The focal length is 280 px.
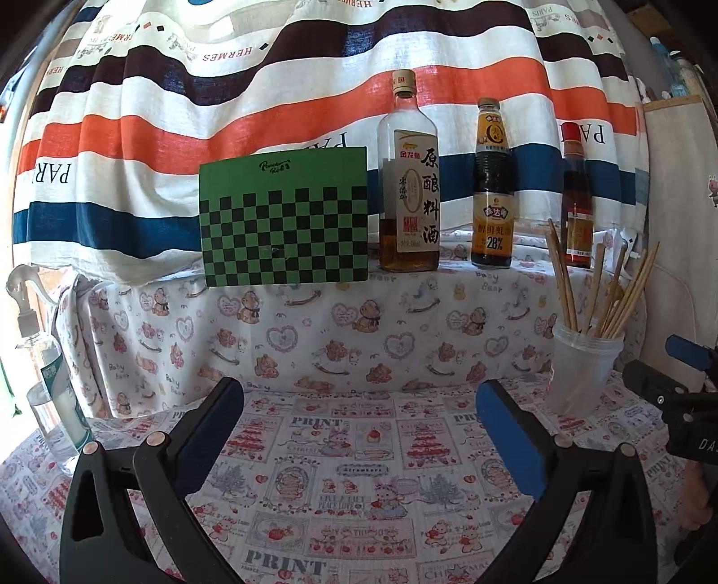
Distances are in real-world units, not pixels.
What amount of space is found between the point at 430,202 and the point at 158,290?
0.349 m

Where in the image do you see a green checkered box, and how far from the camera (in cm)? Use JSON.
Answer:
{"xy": [285, 218], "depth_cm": 24.8}

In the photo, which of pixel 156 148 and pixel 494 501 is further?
pixel 156 148

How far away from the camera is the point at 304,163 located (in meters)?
0.233

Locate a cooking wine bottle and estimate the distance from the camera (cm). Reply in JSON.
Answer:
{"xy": [409, 179], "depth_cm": 27.6}

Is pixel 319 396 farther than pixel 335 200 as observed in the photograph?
Yes

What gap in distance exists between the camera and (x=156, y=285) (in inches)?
11.28

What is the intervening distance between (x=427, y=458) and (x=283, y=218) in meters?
0.260

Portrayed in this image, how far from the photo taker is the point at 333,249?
260 millimetres

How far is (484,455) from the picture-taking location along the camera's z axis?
20.6 centimetres

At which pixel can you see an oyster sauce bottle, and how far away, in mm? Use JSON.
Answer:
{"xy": [493, 188], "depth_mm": 306}

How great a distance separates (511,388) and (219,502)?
1.156 ft

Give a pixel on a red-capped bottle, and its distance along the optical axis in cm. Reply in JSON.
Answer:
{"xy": [576, 197], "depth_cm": 32.1}

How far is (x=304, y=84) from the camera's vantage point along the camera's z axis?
0.916 ft

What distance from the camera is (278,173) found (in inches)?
9.21

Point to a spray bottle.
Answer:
(42, 359)

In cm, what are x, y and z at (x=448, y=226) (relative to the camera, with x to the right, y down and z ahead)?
(12.9, -10.5, 36.9)

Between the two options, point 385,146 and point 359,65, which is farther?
point 359,65

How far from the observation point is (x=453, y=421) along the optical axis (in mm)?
264

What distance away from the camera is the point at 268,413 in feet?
0.928

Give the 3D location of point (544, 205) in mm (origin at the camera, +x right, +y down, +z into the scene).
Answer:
(244, -123, 284)

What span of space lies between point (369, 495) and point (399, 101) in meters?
0.405
